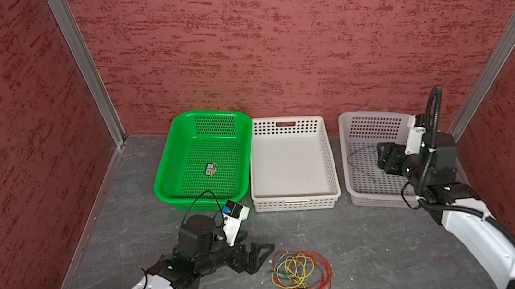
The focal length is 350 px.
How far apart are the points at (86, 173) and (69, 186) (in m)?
0.101
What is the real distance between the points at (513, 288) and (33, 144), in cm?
97.6
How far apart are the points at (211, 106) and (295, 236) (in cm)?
52.5
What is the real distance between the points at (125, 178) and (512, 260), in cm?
104.9
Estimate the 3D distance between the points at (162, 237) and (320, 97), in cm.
66.1
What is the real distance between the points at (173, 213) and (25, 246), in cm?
36.9
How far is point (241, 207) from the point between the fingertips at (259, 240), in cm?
12.3
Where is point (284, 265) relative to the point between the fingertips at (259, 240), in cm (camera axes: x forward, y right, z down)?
7.7, 6.2, 8.3
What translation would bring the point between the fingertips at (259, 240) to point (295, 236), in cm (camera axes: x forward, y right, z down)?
15.4, 9.7, 2.2
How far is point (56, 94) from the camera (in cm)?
92.2
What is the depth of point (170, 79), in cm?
109.8
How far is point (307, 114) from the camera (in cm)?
121.3
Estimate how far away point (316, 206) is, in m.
1.038
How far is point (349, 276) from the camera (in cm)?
91.7
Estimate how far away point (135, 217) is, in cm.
102.9
